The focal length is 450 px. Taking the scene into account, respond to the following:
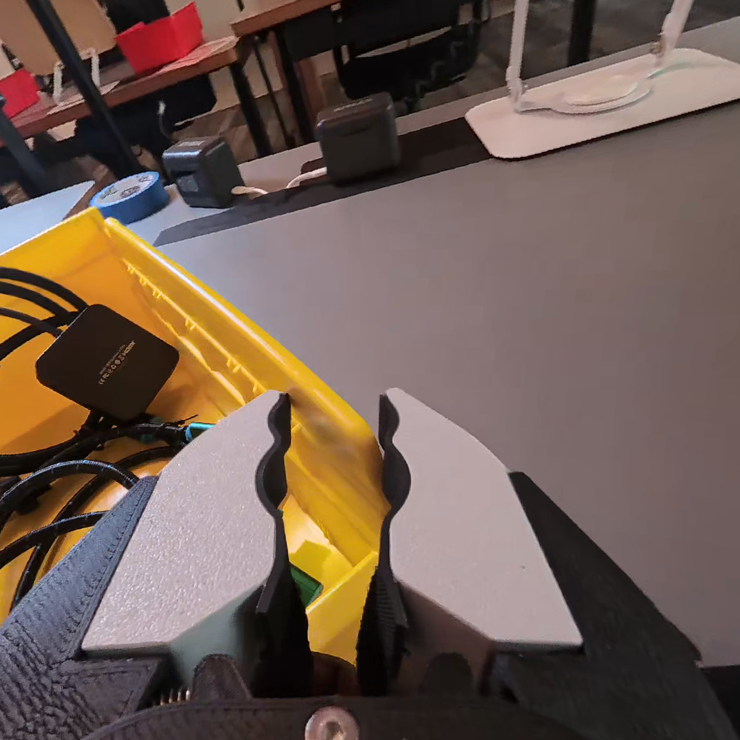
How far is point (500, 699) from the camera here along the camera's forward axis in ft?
0.191

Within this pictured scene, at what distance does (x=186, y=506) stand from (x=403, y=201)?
40.1 cm

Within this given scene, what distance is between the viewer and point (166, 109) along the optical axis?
156.7 cm

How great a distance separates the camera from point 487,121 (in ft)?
1.697

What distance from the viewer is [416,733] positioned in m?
0.045

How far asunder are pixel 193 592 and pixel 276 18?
68.06 inches

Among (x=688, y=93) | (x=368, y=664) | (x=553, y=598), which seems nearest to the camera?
(x=553, y=598)

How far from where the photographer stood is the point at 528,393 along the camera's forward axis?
239mm

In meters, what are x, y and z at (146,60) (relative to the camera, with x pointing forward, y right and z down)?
(1.568, -0.744, -0.998)

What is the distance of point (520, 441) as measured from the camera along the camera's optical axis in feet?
0.716

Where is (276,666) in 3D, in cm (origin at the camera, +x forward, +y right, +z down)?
(12.0, -2.8, 8.9)

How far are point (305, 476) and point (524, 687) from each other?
121 millimetres

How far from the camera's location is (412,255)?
365 millimetres

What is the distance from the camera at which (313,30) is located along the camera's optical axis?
4.888 ft

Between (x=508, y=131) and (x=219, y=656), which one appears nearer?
(x=219, y=656)

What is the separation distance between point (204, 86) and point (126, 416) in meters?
1.680

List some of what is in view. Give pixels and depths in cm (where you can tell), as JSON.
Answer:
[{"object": "yellow bin", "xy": [206, 333]}, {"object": "flat black square switch", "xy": [107, 361], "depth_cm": 25.3}, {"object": "dark grey table", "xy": [553, 327], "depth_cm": 27.1}, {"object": "blue tape roll", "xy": [128, 196], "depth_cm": 55.9}]

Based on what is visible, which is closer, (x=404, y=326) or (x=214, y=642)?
(x=214, y=642)
